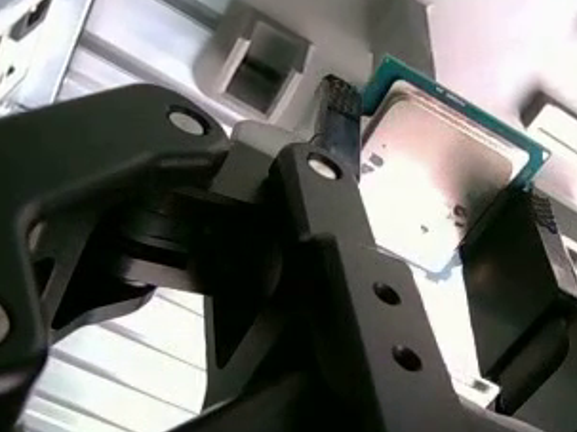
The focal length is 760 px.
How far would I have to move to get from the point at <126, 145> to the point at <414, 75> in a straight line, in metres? 0.064
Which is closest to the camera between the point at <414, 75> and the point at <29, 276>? point at <29, 276>
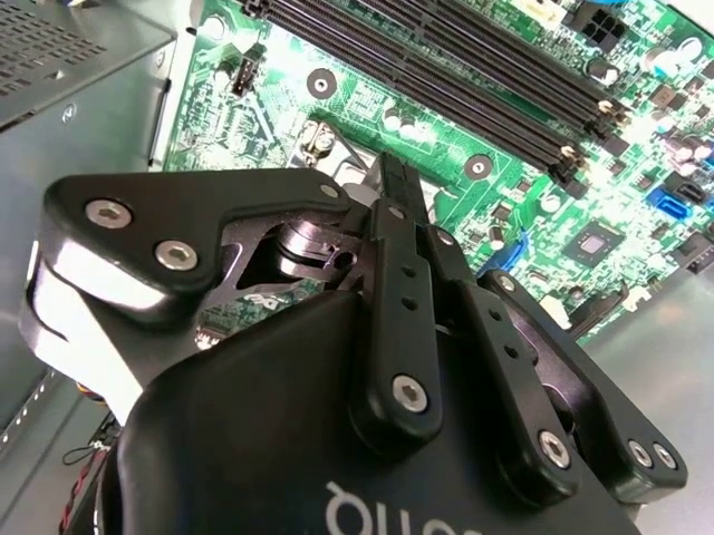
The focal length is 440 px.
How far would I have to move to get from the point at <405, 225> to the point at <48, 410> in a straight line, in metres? 0.181
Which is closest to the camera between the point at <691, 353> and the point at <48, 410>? point at <48, 410>
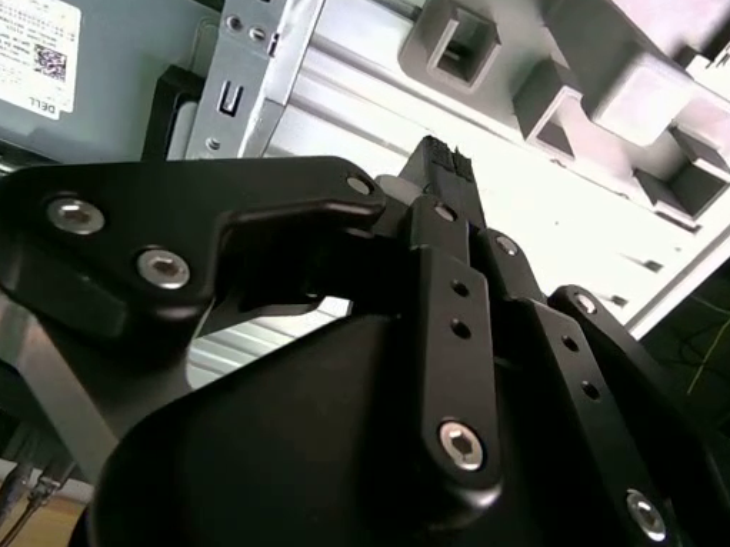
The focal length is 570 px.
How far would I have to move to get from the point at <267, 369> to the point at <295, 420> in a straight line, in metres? 0.009
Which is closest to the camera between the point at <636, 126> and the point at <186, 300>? point at <186, 300>
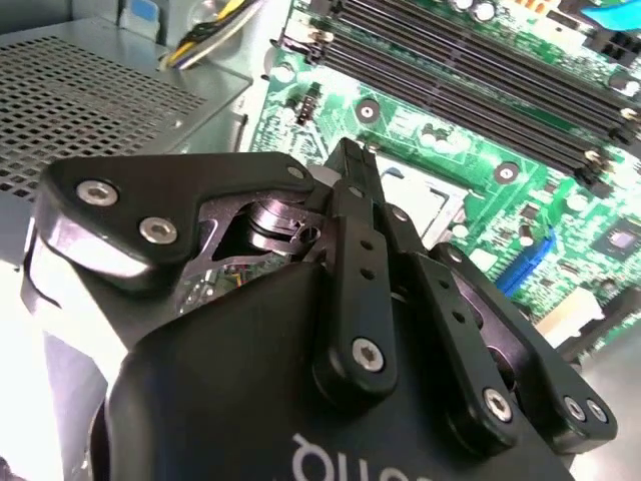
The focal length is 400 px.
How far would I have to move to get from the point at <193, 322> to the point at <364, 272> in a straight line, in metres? 0.041
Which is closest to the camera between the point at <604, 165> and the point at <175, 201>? point at <175, 201>
